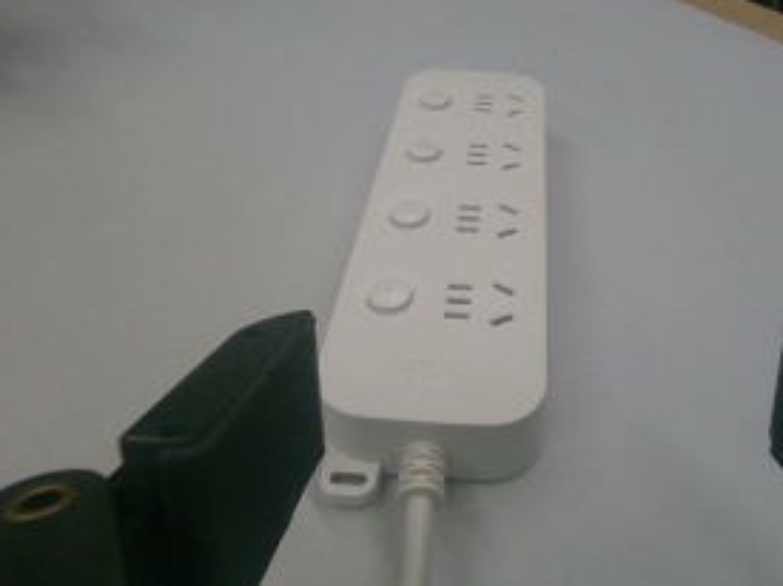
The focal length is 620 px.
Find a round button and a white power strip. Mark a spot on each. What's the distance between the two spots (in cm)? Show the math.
Round button: pixel (388, 300), depth ~ 19.5 cm
White power strip: pixel (434, 345), depth ~ 18.5 cm
Offset across the image ~ 2.0 cm
Depth offset = 19.5 - 18.5 = 1.0 cm
Straight-line distance = sqrt(offset across the image**2 + depth offset**2) = sqrt(2.0**2 + 1.0**2) = 2.2 cm
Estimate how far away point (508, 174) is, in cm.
24.6
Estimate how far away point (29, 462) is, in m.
0.188
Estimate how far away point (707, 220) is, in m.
0.286
